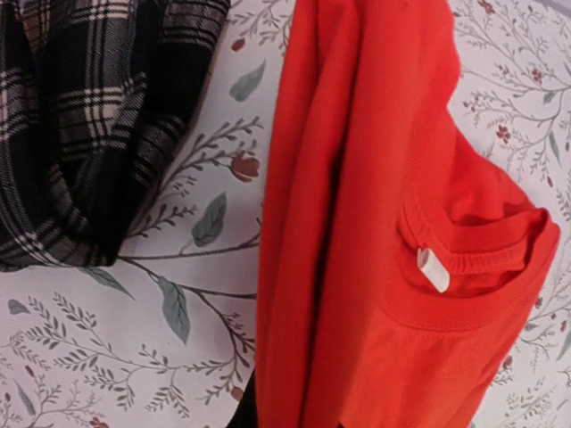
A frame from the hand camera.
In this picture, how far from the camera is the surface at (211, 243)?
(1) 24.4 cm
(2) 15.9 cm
2
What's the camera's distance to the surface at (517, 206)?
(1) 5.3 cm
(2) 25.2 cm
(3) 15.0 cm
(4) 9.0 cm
3
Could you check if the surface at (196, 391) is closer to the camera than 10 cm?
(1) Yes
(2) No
2
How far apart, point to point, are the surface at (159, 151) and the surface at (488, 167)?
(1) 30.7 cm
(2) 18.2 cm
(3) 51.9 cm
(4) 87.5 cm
2
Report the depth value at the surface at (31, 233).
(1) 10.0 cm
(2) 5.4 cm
1
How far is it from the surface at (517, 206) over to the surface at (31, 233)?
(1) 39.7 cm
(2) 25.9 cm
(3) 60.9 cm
2
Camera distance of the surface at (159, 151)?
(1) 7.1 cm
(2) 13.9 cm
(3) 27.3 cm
2
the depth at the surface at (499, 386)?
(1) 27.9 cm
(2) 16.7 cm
2
